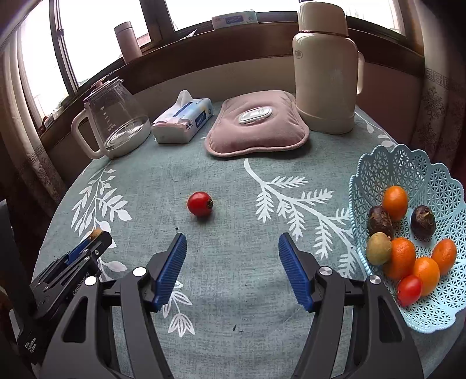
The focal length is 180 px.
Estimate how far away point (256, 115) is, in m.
0.278
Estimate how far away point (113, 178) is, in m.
0.318
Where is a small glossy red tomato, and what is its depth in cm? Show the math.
Position in the image: (199, 201)
Edge pixels: (191, 195), (209, 213)
Span in pixels = sqrt((209 - 191)^2 + (213 - 195)^2) = 25 px
Physical span ≈ 3.0 cm
Distance from the camera = focal length * physical span / span in pixels = 180 * 3.0 / 25 = 21.6 cm
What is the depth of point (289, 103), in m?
0.301
